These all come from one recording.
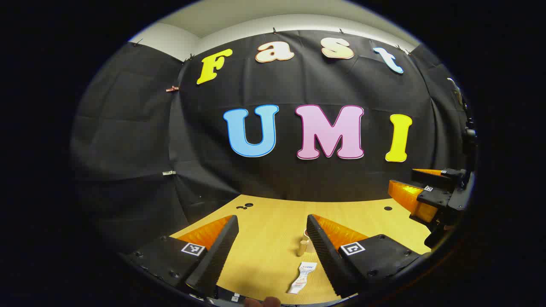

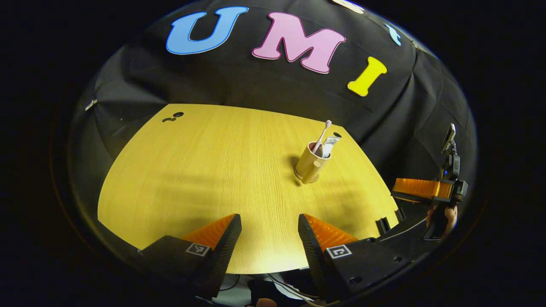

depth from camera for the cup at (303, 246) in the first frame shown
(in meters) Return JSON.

{"estimate_m": 0.317}

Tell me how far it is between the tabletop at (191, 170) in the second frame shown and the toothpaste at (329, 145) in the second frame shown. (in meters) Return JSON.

{"estimate_m": 0.382}

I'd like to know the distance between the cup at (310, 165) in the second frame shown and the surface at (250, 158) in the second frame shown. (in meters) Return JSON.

{"estimate_m": 0.191}

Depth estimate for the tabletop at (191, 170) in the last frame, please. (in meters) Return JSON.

{"estimate_m": 0.334}

